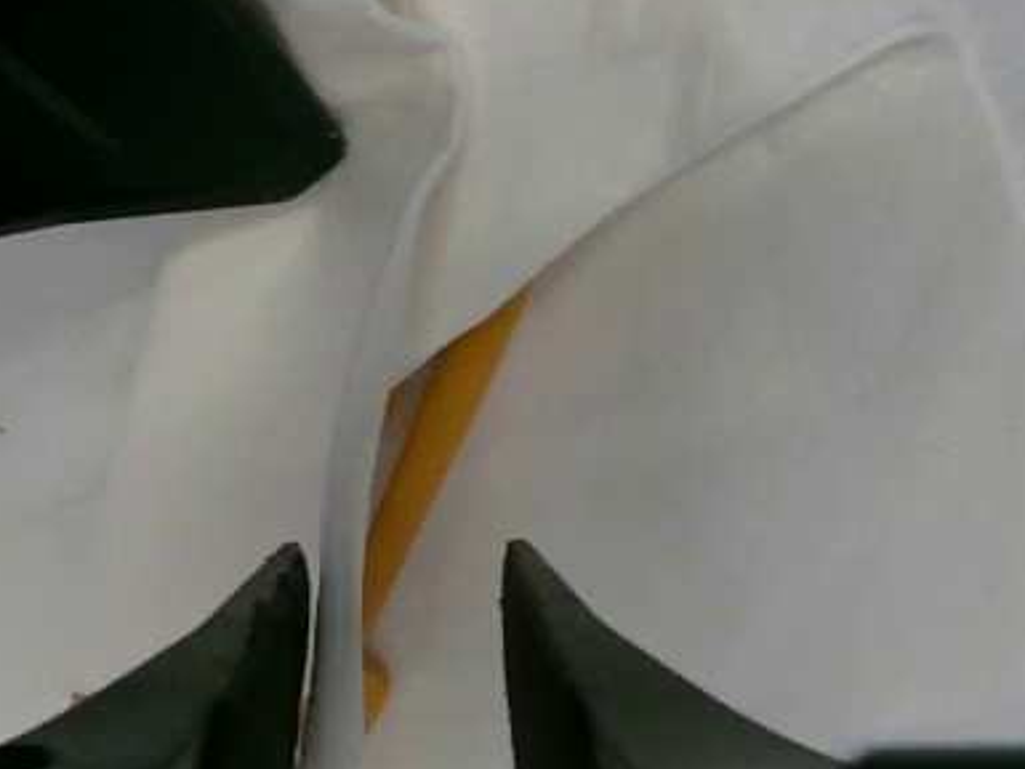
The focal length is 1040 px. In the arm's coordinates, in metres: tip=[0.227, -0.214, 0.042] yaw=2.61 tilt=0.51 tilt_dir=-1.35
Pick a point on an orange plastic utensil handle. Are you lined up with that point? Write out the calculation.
Orange plastic utensil handle: at (445, 413)
Spot straight below the gripper: (476, 451)
Error right in the image ~ -0.005 m
Error up in the image ~ 0.008 m
Image right, in the arm's axes = (cos(yaw), sin(yaw)) = (cos(2.61), sin(2.61)) = (-0.862, 0.507)
Image up, in the arm's axes = (-sin(yaw), cos(yaw)) = (-0.507, -0.862)
Move = error right * image right + error up * image up = -0.005 * (-0.862, 0.507) + 0.008 * (-0.507, -0.862) = (0.000, -0.009) m
New position = tip + move = (0.227, -0.214) + (0.000, -0.009) = (0.227, -0.223) m
Distance to move = sqrt(0.000**2 + (-0.009)**2) = 0.009 m
Lined up (within 0.02 m)? 0.009 < 0.02, so yes
